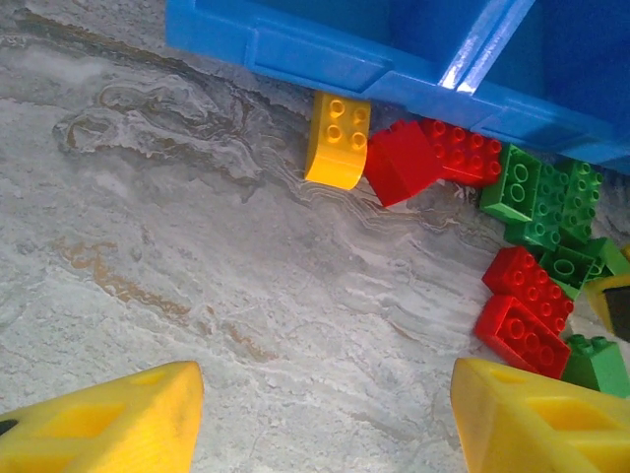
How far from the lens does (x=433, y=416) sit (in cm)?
24.7

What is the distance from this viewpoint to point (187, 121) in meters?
0.22

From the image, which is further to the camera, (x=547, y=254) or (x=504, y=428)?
(x=547, y=254)

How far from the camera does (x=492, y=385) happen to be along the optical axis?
73 mm

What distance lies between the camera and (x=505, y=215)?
0.28 m

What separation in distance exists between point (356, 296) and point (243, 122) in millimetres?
124

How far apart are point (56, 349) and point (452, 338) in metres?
0.23

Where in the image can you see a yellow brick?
(338, 139)

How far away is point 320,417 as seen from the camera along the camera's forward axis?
22.0 cm

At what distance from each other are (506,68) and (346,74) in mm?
177

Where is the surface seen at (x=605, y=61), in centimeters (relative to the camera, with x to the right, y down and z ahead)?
(21.1, -13.0, 28.2)

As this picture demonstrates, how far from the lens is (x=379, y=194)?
251 millimetres

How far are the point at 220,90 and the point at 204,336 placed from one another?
140mm

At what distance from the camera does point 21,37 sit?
0.19m

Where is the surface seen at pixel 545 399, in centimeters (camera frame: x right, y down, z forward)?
(4.0, 2.9, 6.8)

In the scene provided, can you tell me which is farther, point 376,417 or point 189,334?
point 376,417

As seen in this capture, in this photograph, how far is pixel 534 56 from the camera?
32.6 cm
